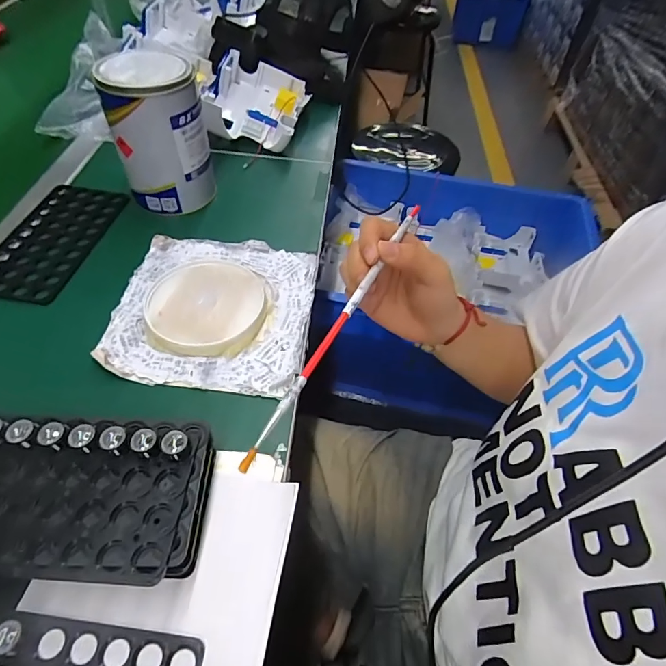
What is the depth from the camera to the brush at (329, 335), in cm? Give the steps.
Edge pixels: (418, 205), (240, 473)
Physical span across the view: about 21.5 cm
Apparent span = sqrt((418 - 240)^2 + (473 - 205)^2) = 322 px
Focal length: about 430 px
Depth = focal length * physical span / apparent span = 430 * 21.5 / 322 = 28.7 cm
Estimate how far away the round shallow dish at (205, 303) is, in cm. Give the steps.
Edge pixels: (143, 308), (267, 308)
Physical span across the view: about 12.8 cm
Apparent span = 267 - 143 = 124 px
Depth = focal length * physical span / apparent span = 430 * 12.8 / 124 = 44.4 cm
